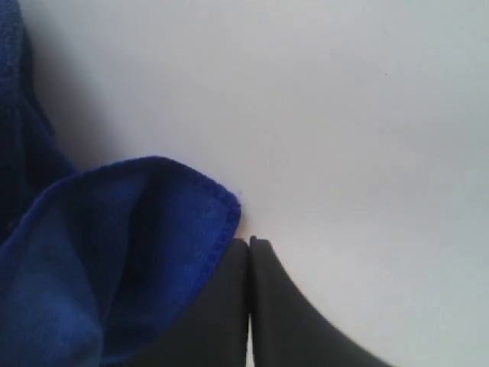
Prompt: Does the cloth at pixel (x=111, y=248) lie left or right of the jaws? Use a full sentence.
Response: Relative to the end effector, the cloth at pixel (x=111, y=248) falls on the left.

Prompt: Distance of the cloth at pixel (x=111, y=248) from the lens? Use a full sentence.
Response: The distance between the lens and the cloth at pixel (x=111, y=248) is 157 mm.

